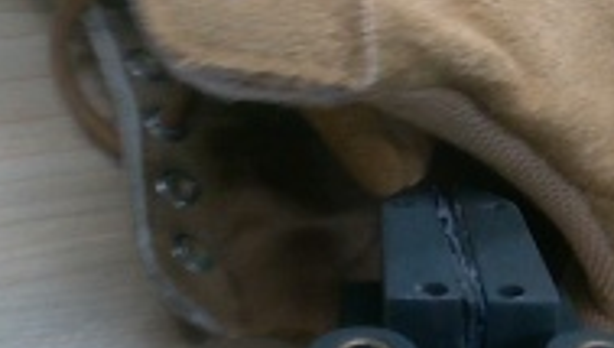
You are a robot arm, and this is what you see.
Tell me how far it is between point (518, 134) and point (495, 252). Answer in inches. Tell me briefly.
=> Straight-line distance, point (518, 134) to point (495, 252): 0.6 inches.
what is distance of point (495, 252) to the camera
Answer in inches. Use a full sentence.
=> The z-distance from the camera to point (495, 252) is 3.6 inches.
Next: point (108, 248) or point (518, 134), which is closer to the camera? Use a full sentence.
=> Between point (108, 248) and point (518, 134), the one closer to the camera is point (518, 134).
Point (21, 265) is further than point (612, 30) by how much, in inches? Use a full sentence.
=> Relative to the camera, point (21, 265) is deeper than point (612, 30) by 2.0 inches.
